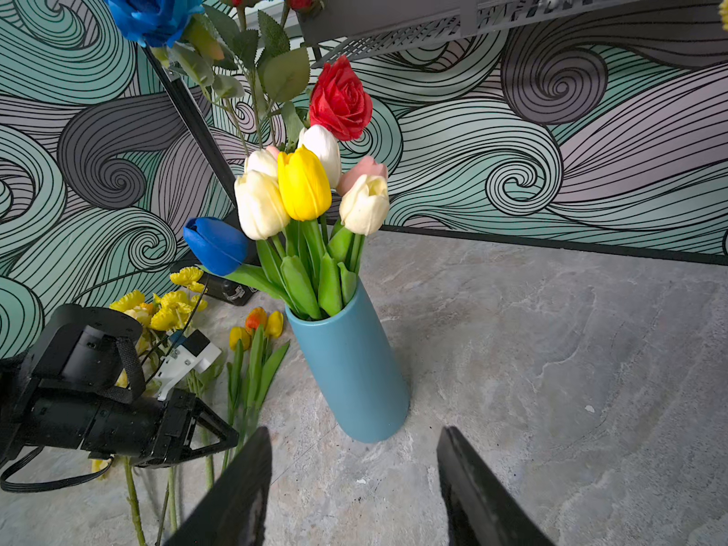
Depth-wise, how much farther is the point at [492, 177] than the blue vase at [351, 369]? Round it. 26 cm
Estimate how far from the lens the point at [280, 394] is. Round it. 47 cm
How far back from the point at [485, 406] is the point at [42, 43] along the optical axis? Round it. 9 cm
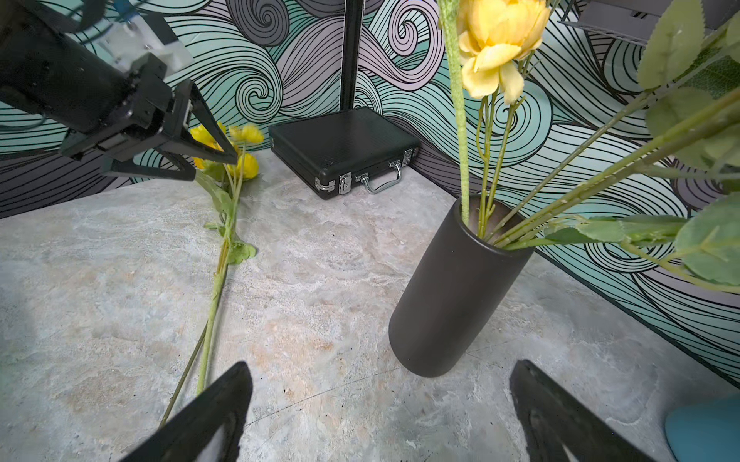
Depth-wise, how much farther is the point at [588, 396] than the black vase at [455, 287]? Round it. 12 cm
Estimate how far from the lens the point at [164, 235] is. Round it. 41 cm
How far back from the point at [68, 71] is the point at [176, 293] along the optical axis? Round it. 17 cm
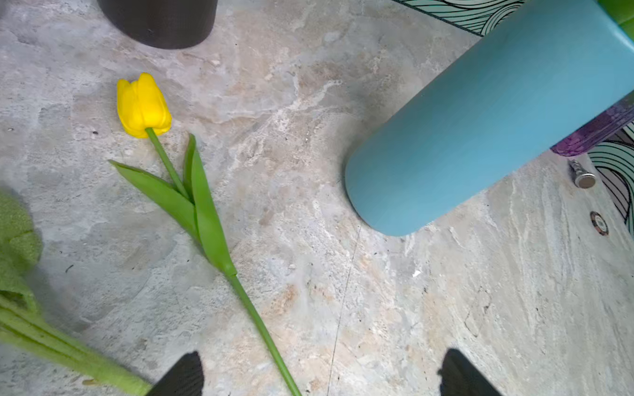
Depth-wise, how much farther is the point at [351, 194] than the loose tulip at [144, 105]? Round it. 7 cm
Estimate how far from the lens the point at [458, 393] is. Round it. 8 cm
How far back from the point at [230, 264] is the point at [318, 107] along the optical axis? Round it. 12 cm
